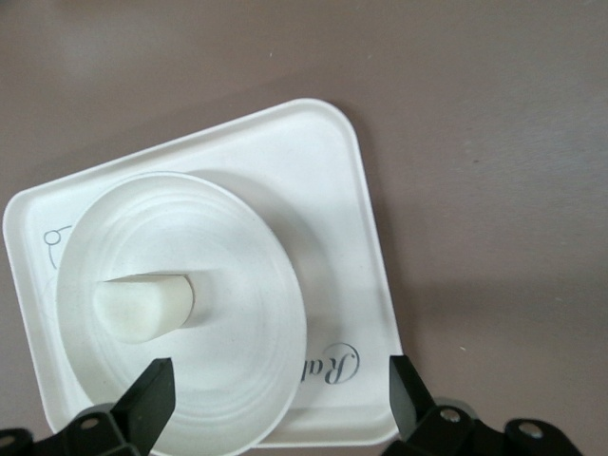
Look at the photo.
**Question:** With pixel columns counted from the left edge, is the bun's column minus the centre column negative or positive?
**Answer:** Negative.

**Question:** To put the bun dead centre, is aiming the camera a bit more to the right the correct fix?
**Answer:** No.

